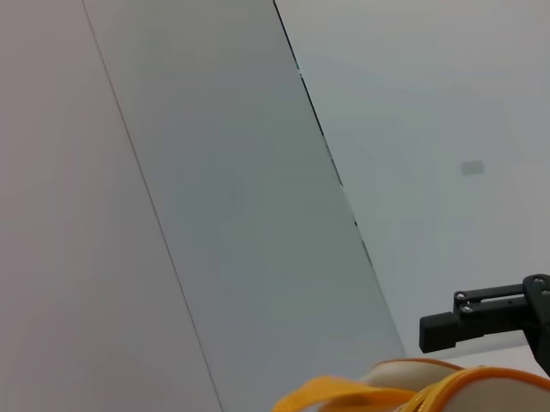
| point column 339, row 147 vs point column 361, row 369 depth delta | 11.6 cm. |
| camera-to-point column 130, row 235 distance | 51.2 cm. |
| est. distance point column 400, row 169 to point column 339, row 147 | 10.7 cm. |
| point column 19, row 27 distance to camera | 50.1 cm. |
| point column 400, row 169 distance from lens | 81.2 cm. |
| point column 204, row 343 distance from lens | 53.7 cm. |
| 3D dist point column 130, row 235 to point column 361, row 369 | 40.2 cm. |
